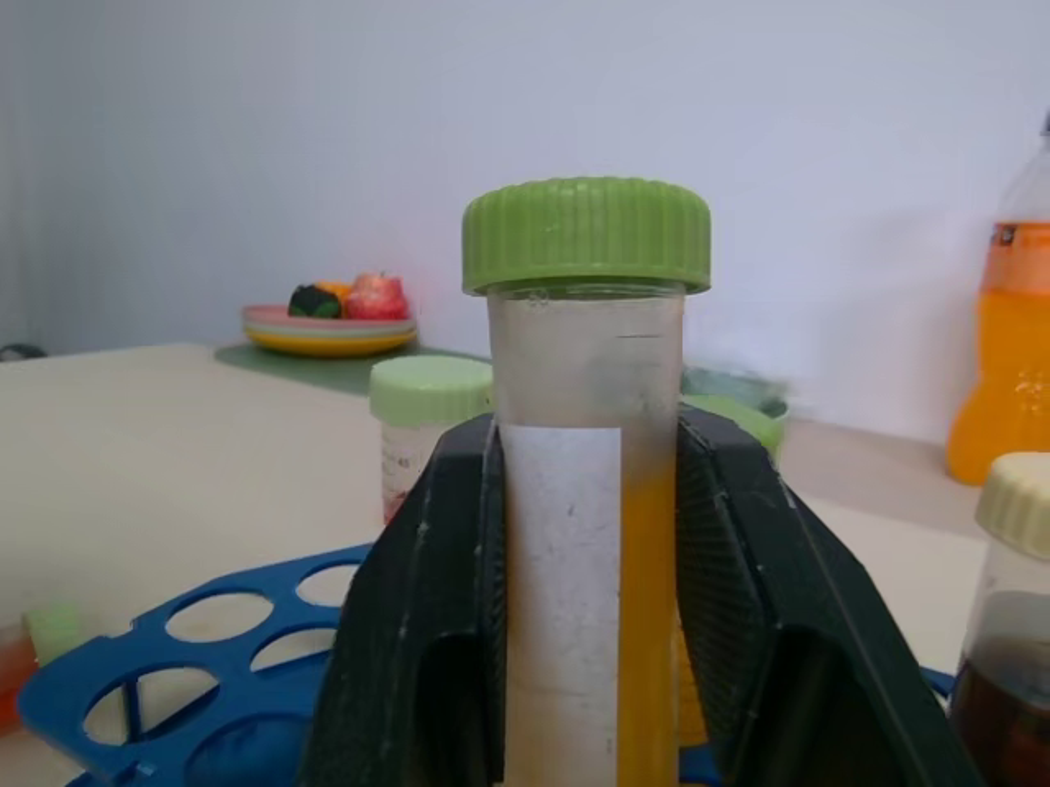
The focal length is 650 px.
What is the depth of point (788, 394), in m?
0.587
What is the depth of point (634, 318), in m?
0.078
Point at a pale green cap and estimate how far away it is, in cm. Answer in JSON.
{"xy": [575, 228], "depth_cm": 7.3}
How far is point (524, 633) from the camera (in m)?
0.083
